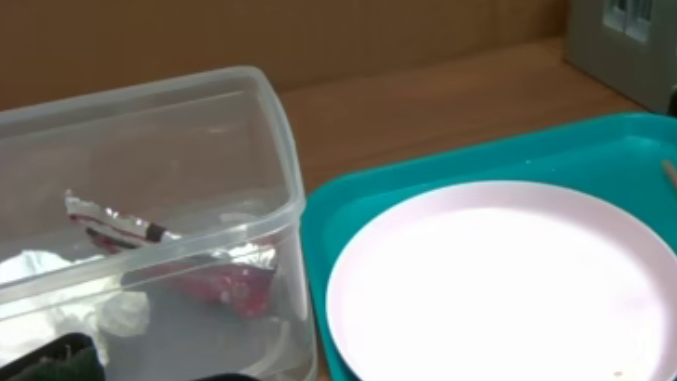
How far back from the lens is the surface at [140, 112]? Somewhere near 0.387 m.
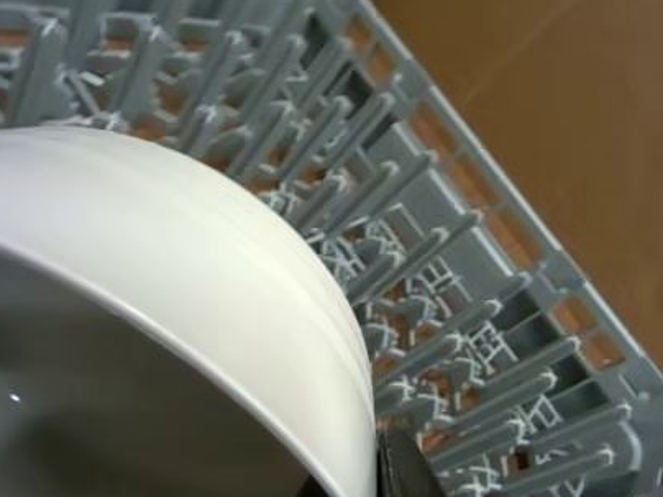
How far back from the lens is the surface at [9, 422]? Somewhere near 0.142 m.
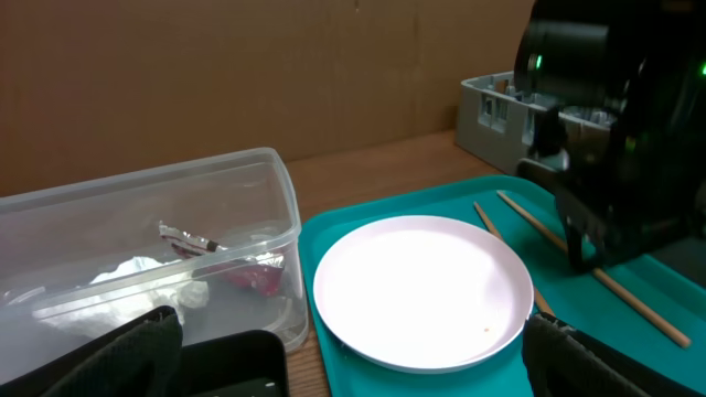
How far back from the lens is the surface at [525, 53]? Somewhere near 0.243 m.
